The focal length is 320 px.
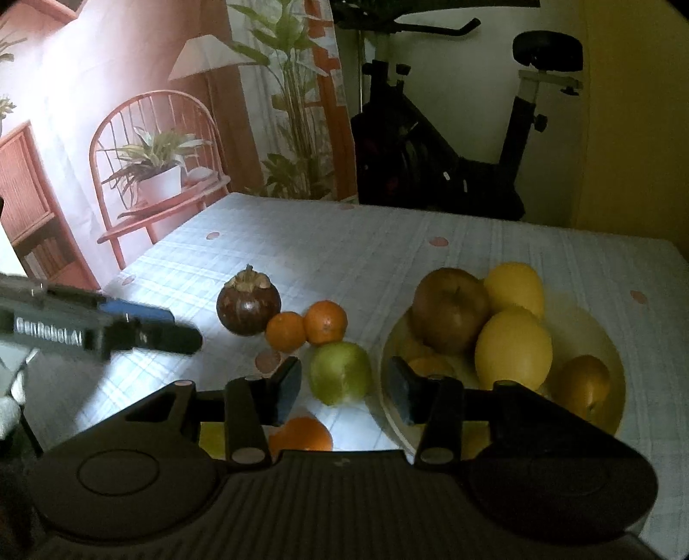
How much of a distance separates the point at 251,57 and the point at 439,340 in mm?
1015

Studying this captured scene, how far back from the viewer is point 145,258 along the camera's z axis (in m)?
0.490

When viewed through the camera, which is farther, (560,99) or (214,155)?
(214,155)

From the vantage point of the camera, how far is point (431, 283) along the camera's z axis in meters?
0.235

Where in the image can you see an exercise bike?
[435, 164]

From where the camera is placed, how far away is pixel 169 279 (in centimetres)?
41.6

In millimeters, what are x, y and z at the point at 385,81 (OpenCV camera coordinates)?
(166, -750, 1027)

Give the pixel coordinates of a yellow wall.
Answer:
(633,129)

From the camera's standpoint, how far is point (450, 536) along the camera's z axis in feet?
0.111

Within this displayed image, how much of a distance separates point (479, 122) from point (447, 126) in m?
0.160

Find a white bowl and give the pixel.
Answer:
(392,409)

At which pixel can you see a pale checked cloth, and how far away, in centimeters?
(345, 250), 40.4 centimeters

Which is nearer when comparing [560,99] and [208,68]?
[560,99]

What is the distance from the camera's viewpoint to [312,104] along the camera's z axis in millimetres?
1010

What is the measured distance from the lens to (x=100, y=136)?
63.5cm

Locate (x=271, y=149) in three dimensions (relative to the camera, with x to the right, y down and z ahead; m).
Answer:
(-0.235, -0.448, 1.004)

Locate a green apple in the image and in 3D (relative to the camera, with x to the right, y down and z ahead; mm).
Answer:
(340,375), at (0, 61, 205)

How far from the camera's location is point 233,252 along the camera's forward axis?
44.5cm

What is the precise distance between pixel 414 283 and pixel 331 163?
3.098 feet

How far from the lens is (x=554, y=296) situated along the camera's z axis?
0.786 ft

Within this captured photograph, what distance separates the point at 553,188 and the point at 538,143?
147 millimetres

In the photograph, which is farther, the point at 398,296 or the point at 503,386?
the point at 398,296

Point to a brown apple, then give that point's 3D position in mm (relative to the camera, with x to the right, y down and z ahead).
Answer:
(450, 310), at (76, 20, 213)
